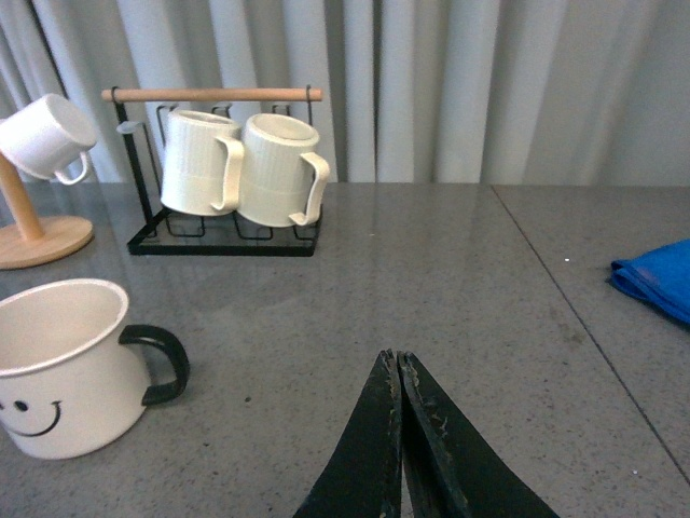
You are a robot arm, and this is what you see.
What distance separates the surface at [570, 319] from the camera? 395mm
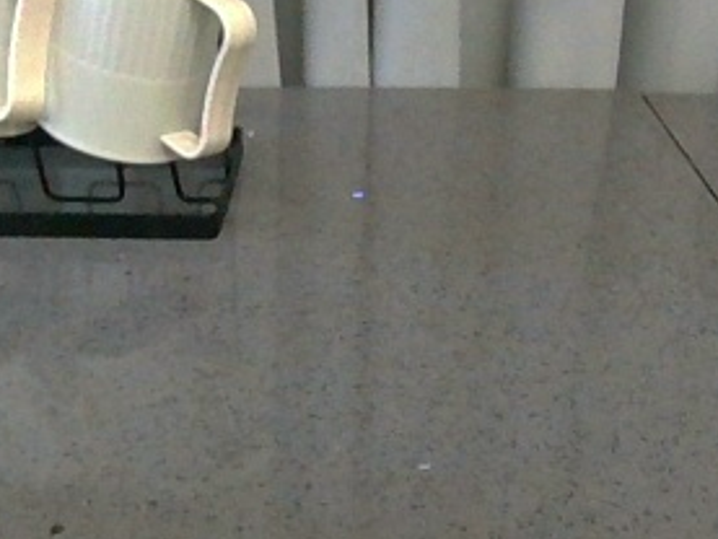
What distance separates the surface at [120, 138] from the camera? 461mm
